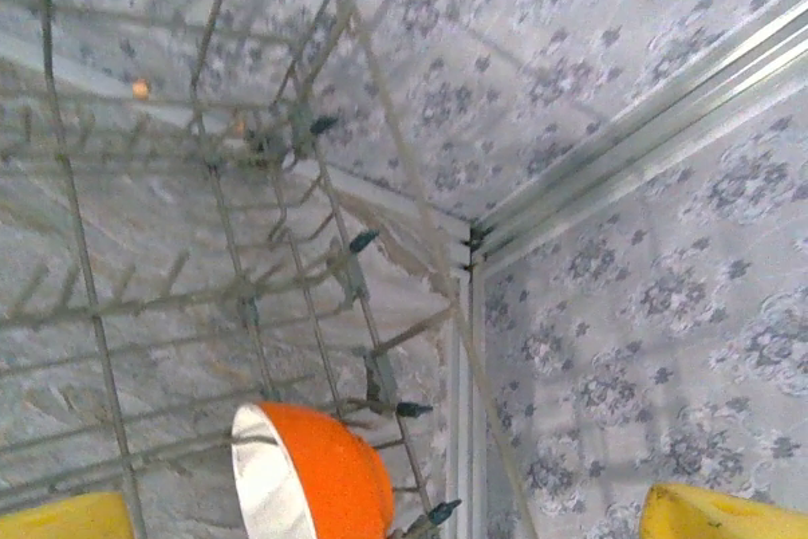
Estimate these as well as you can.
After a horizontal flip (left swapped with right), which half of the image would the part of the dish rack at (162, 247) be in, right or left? right
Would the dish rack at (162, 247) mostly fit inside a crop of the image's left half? yes
